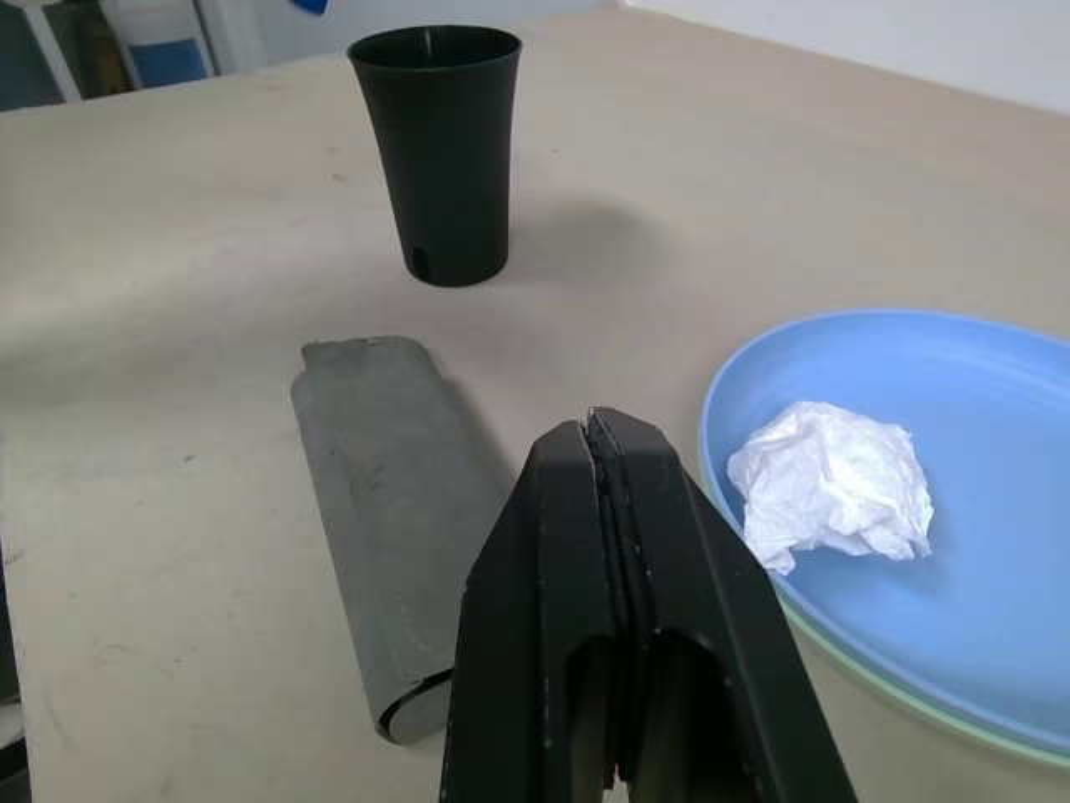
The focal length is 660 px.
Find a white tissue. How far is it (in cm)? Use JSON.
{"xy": [826, 475], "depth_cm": 20.0}
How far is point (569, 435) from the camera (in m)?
0.083
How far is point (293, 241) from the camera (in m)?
0.421
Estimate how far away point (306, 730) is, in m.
0.192
